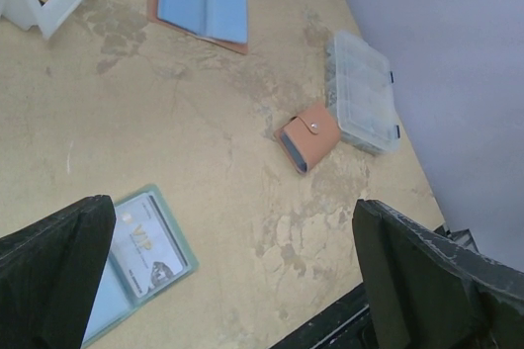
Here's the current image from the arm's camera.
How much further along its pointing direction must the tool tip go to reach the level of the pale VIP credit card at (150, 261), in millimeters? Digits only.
111
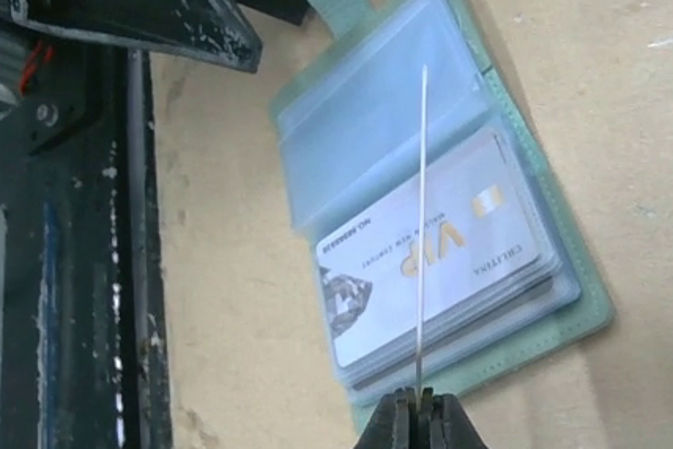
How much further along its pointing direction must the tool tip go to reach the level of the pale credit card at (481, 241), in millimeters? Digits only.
86
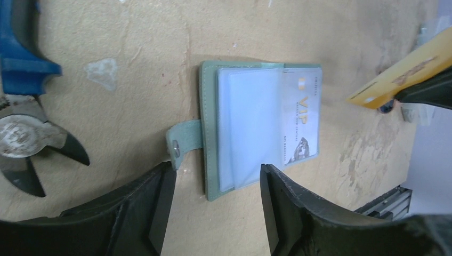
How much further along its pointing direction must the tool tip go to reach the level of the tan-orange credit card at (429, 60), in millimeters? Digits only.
80
